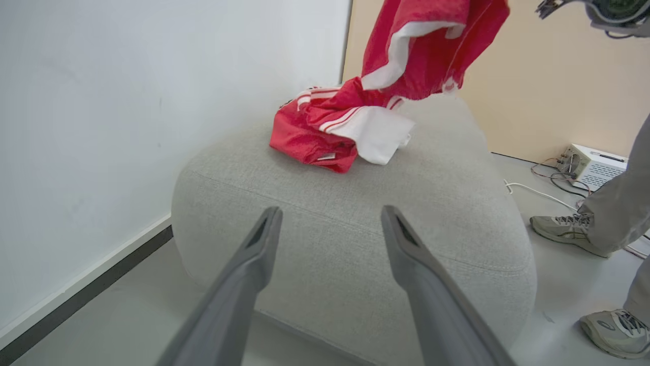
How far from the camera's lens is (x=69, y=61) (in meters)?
0.369

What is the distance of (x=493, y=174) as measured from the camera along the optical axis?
0.418 m

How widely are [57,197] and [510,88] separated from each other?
5.697ft

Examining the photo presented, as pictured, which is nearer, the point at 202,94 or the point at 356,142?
the point at 356,142

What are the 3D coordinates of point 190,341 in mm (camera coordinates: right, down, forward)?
(-30, 33, 54)

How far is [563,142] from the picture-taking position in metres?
1.267

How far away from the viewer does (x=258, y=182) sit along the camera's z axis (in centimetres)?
35.4

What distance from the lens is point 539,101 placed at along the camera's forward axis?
4.019 ft

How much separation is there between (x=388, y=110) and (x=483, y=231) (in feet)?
0.689

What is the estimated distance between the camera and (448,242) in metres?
0.299

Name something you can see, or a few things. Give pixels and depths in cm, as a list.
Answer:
- striped garment (346,129): 34.6 cm
- white box (591,165): 110.7 cm

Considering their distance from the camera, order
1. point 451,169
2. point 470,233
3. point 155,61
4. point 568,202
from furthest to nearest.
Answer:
point 568,202 > point 155,61 > point 451,169 > point 470,233

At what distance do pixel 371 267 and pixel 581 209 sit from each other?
38.09 inches

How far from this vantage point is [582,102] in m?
1.150

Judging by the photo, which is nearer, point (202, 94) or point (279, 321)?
point (279, 321)

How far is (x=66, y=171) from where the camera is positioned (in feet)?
1.340

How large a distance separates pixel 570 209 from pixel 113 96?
62.35 inches

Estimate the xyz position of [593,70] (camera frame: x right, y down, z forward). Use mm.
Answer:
(1223, -562, 1050)
